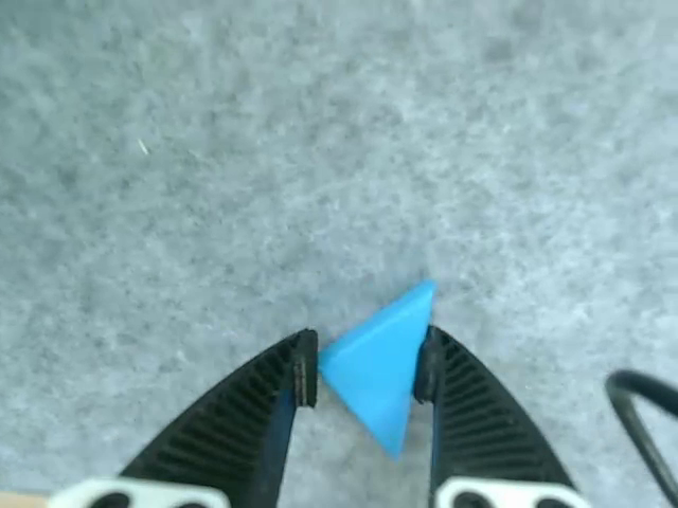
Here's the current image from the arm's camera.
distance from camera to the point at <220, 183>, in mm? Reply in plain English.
From where the picture was taken, the point at <220, 183> is about 111 mm away.
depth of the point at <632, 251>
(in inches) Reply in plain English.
The point at <632, 251> has a depth from the camera of 4.4 in.
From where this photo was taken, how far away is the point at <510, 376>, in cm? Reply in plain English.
In this image, the depth of the point at <510, 376> is roughly 12.4 cm.
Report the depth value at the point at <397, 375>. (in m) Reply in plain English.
The camera sees the point at <397, 375> at a depth of 0.113 m.
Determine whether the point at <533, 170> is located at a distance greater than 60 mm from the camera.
yes
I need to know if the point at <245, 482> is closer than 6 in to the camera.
yes
